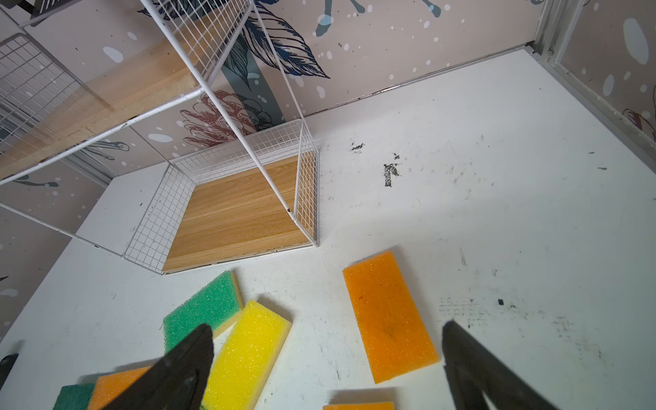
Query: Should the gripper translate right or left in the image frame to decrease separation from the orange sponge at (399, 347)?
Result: Right
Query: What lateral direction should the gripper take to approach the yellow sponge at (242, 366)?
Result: Left
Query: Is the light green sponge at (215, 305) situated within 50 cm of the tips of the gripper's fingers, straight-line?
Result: Yes
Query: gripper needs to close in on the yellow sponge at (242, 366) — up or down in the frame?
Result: Down
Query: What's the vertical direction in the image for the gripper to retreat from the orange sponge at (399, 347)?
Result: Up
